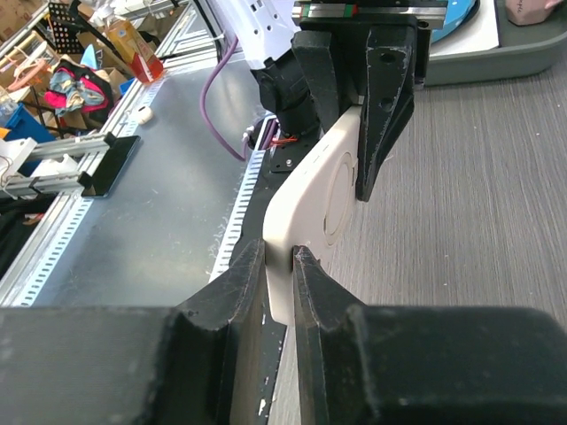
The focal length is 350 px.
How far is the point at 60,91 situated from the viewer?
2437 mm

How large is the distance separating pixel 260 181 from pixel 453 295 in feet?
1.05

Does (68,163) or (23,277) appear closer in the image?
(23,277)

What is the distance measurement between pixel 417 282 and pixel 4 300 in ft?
2.26

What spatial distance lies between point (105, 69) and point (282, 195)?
300.9 cm

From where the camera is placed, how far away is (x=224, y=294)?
0.291ft

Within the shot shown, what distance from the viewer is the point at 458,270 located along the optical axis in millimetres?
378

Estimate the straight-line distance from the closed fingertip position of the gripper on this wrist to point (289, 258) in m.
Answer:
0.006

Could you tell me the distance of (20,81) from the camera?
2482mm

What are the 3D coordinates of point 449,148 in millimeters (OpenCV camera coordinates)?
(225, -87, 472)

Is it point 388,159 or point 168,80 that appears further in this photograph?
point 168,80

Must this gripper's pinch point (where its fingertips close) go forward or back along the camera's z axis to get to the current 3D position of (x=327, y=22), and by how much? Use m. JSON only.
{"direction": "forward", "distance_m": 0.029}

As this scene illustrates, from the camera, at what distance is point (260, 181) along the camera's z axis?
21.93 inches

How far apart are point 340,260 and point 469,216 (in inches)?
6.32

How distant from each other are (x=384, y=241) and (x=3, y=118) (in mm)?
2504

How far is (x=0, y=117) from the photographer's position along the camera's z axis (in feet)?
6.71

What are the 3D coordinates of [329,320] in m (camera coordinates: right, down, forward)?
(0.009, 0.022, 0.071)

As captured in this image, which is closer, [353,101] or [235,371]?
[235,371]

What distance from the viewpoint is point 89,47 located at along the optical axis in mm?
2700

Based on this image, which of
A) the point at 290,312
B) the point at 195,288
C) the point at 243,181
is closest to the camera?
the point at 290,312

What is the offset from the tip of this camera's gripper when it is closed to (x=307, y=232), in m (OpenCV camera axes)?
(0.013, -0.009, 0.013)

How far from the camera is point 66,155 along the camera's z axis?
2.588 feet

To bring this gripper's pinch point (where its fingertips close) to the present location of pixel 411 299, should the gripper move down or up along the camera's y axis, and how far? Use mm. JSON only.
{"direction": "down", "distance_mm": 78}

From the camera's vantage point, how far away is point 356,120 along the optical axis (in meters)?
0.21

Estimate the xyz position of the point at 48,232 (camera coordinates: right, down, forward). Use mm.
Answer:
(-470, 40, 683)

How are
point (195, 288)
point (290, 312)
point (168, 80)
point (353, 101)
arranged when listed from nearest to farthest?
1. point (290, 312)
2. point (353, 101)
3. point (195, 288)
4. point (168, 80)

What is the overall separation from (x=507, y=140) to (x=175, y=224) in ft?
1.63
